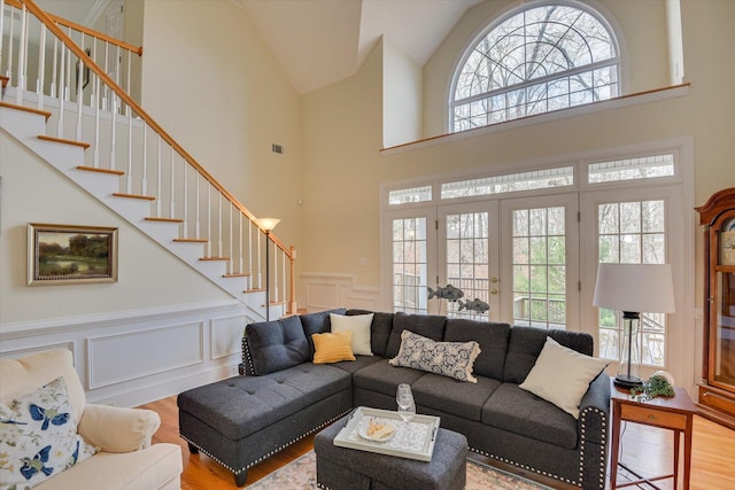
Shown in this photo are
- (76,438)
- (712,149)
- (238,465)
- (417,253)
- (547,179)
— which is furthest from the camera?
(417,253)

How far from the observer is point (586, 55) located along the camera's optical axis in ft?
16.1

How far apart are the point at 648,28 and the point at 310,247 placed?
5.65 meters

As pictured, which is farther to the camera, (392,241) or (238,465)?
(392,241)

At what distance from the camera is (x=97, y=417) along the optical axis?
186 cm

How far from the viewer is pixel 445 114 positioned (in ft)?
19.9

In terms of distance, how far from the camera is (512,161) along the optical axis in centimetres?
444

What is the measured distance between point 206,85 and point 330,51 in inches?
79.0

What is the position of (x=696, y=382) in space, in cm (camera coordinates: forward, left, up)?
(338, -309, -129)

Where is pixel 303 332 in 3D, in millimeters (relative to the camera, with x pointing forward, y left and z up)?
(3549, 627, -859)

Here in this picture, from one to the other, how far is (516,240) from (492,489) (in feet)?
9.65

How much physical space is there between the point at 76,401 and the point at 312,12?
565 centimetres

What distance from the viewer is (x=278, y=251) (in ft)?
19.2

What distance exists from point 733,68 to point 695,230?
149 cm

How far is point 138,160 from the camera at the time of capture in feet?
14.9

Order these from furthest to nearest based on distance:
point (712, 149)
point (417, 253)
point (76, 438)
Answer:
1. point (417, 253)
2. point (712, 149)
3. point (76, 438)

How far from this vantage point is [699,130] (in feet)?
11.2

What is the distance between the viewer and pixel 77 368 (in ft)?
10.2

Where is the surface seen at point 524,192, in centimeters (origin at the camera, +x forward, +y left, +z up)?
(437, -190, 64)

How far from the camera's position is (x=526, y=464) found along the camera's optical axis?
2240mm

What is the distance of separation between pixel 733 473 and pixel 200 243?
187 inches

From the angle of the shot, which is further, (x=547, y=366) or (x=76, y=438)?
(x=547, y=366)

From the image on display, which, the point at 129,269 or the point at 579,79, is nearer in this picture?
the point at 129,269
